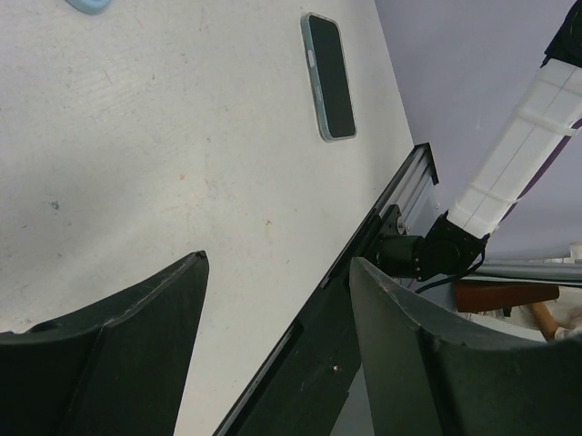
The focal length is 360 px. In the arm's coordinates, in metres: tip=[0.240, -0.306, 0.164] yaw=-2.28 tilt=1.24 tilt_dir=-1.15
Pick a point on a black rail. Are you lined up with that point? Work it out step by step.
Black rail: pixel (320, 331)
Spot straight below the gripper: (115, 265)
Error right in the picture ≈ 0.245 m
Error up in the picture ≈ -0.073 m
Picture right, in the arm's axes = (cos(yaw), sin(yaw)) = (cos(-2.28), sin(-2.28)) = (-0.651, -0.759)
Picture up, in the arm's axes = (-sin(yaw), cos(yaw)) = (0.759, -0.651)
Move = error right × picture right + error up × picture up = 0.245 × (-0.651, -0.759) + (-0.073) × (0.759, -0.651) = (-0.215, -0.138) m
Target = tip + move = (0.240, -0.306) + (-0.215, -0.138) = (0.025, -0.444) m
Length of the move = √((-0.215)² + (-0.138)²) = 0.255 m
Lined up (within 0.02 m)? 0.255 ≥ 0.02, so no
